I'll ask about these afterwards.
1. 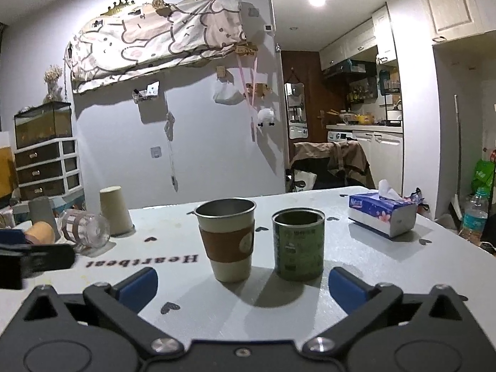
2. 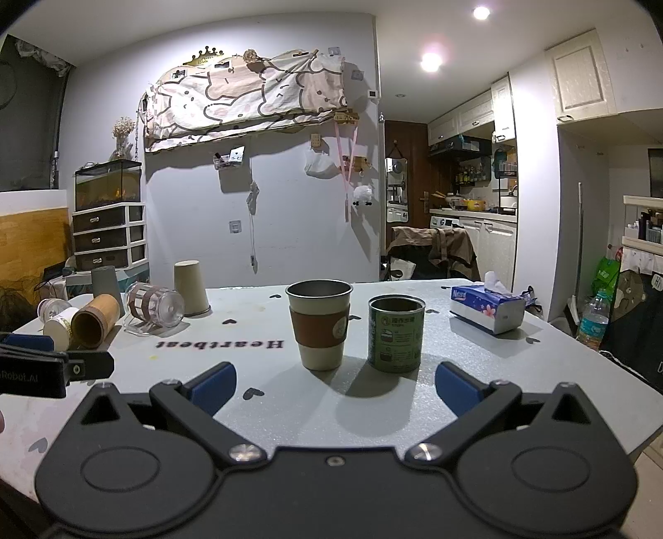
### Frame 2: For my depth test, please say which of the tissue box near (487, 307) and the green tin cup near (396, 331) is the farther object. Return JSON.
{"result": "tissue box"}

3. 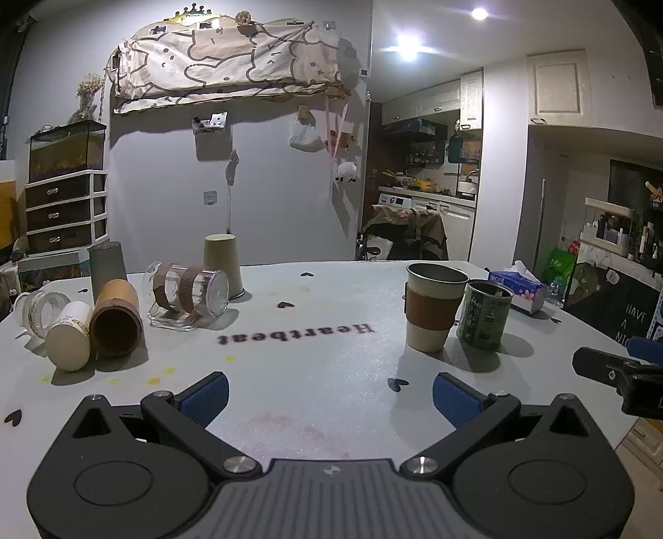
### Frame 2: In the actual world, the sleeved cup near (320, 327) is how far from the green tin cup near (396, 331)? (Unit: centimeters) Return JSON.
{"result_cm": 9.0}

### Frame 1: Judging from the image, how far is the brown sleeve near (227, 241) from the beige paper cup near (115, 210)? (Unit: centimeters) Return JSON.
{"result_cm": 35.0}

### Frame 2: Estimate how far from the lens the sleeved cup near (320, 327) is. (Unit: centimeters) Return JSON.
{"result_cm": 36.0}

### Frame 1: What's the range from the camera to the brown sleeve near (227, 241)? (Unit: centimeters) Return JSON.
{"result_cm": 33.1}

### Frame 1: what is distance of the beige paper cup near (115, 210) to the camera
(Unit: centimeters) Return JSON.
{"result_cm": 55.0}

